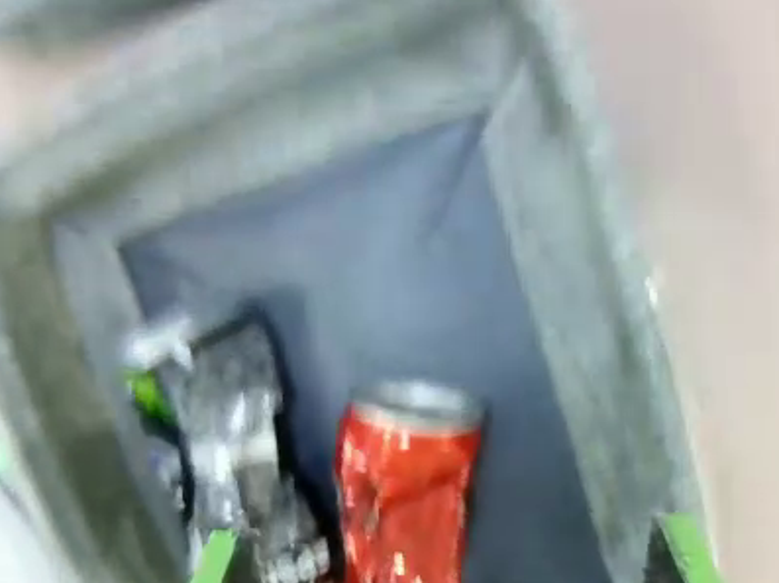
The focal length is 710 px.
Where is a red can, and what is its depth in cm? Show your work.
Location: (411, 436)
Edge pixels: (345, 535), (462, 548)
Span in pixels = √((462 - 345)² + (548 - 535)²) = 118 px
Actual span ≈ 4.7 cm
Depth = focal length × actual span / span in pixels = 710 × 4.7 / 118 = 28.3 cm
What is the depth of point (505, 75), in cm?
24.6
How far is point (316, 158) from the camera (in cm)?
27.0
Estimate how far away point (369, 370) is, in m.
0.288
